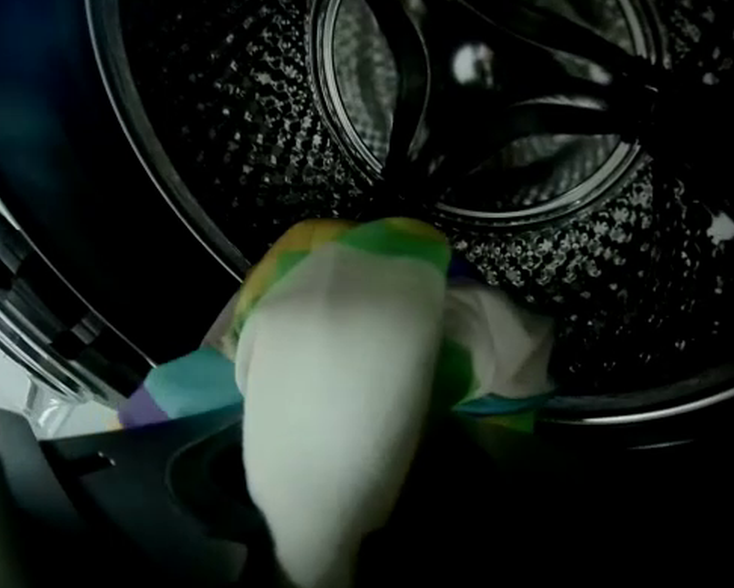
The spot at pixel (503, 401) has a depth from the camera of 3.2 in.
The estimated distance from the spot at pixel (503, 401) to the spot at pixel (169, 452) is 4.7 in.
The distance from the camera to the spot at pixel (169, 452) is 1.8 in.
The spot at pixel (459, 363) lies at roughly 3.1 in from the camera.
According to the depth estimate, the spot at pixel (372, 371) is 2.3 in from the camera.
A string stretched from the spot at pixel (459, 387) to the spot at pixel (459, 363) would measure 0.4 in.
